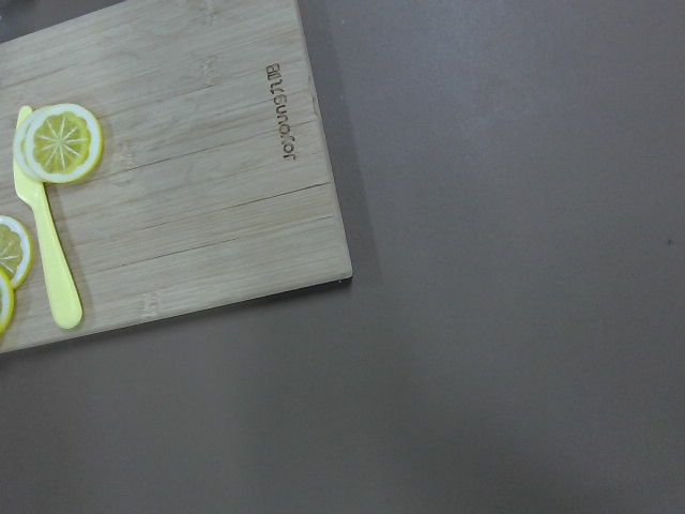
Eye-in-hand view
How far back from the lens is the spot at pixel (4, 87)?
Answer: Roughly 387 mm from the viewpoint.
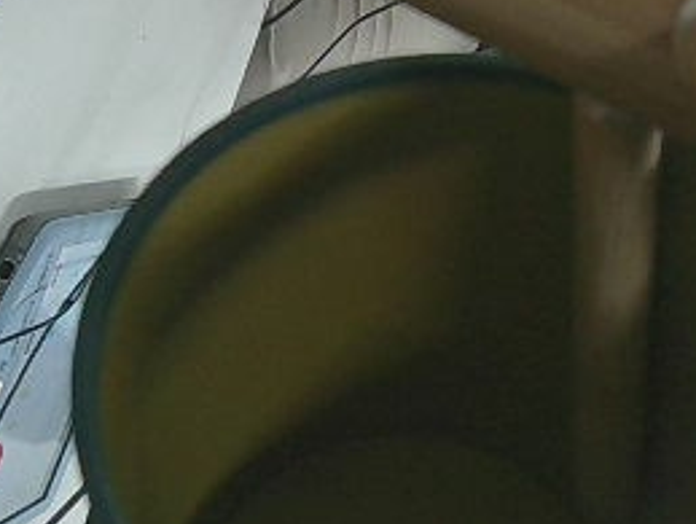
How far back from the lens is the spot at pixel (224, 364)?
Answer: Roughly 159 mm from the viewpoint.
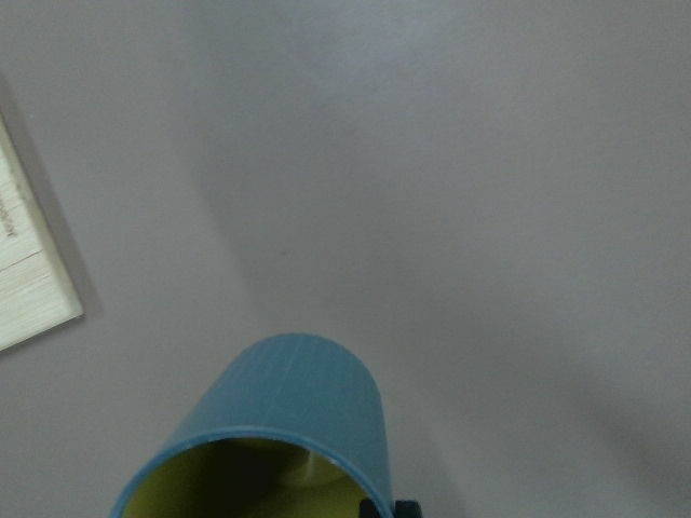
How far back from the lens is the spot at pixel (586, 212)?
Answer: Roughly 363 mm from the viewpoint.
